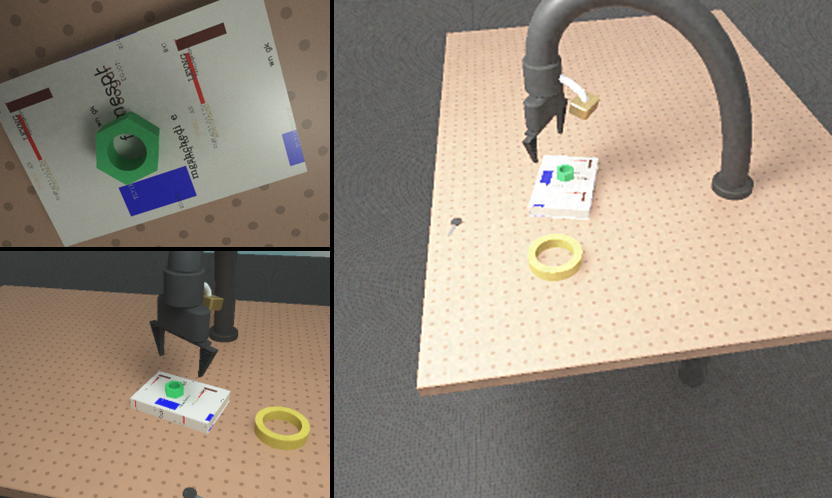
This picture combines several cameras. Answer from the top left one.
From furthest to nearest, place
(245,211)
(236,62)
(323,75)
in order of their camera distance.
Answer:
(245,211) → (323,75) → (236,62)

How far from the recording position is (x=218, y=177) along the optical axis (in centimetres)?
20.8

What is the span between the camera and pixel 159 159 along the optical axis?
20.5 centimetres

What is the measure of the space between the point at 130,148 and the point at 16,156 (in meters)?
0.10

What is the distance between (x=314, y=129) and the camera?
226 mm

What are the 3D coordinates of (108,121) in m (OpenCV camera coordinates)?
(-0.038, -0.002, 0.199)

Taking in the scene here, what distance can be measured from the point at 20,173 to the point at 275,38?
0.22 m

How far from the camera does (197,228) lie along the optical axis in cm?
24.9

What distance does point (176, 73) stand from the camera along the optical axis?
190 mm

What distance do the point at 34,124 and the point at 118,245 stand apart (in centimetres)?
12.7

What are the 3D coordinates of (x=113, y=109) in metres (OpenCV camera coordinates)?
(-0.034, -0.009, 0.197)

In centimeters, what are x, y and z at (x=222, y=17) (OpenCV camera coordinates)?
(3.5, -6.5, 18.2)

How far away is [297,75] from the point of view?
216 millimetres

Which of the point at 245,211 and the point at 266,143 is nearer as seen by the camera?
the point at 266,143

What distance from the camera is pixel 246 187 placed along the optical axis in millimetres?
210

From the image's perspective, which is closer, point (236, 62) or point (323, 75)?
point (236, 62)

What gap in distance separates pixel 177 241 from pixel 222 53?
16.3 centimetres

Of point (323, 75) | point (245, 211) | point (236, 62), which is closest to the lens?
point (236, 62)

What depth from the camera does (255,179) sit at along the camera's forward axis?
0.683ft

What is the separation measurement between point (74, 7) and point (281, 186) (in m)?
0.21

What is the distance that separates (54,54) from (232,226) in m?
0.20

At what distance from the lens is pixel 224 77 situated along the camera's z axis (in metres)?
0.19
